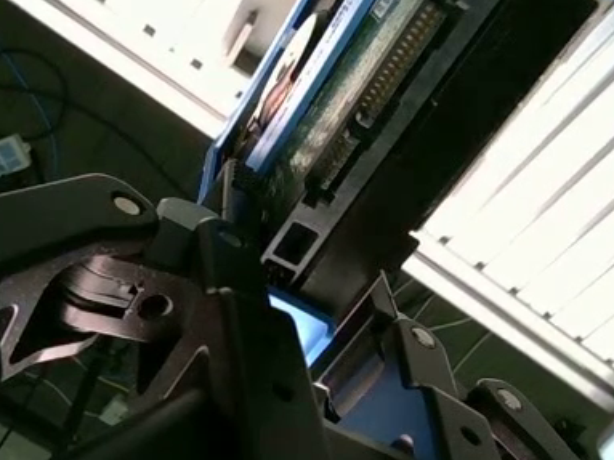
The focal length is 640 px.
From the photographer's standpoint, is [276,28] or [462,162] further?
[276,28]

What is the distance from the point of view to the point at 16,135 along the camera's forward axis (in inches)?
52.38

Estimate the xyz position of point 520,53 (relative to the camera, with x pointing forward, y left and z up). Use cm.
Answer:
(12.1, -3.8, 3.2)

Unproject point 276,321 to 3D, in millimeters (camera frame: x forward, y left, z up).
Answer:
(99, 5, -14)

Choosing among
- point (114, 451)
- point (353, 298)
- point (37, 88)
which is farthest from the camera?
point (37, 88)

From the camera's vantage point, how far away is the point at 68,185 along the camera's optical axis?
10.4 centimetres

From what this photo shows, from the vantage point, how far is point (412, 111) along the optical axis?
0.414ft

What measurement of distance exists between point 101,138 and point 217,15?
979 millimetres

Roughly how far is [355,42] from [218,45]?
327mm

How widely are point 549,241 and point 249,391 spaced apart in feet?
1.623

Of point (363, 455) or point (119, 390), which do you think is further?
point (119, 390)

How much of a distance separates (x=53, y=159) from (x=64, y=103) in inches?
5.17

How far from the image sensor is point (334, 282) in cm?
14.0

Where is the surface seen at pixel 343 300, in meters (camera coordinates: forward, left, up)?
(0.143, -0.008, -0.016)

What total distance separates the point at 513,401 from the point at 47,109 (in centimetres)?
135.8

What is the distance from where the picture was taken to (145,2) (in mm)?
439

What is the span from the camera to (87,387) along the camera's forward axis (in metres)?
1.332

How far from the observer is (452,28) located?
120 millimetres

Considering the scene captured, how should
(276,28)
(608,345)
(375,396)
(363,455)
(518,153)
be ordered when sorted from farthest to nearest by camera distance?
1. (608,345)
2. (518,153)
3. (276,28)
4. (375,396)
5. (363,455)

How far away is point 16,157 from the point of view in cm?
134.2

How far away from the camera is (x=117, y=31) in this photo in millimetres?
447

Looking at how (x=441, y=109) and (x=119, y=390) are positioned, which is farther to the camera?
(x=119, y=390)

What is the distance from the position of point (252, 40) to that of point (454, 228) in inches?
8.57
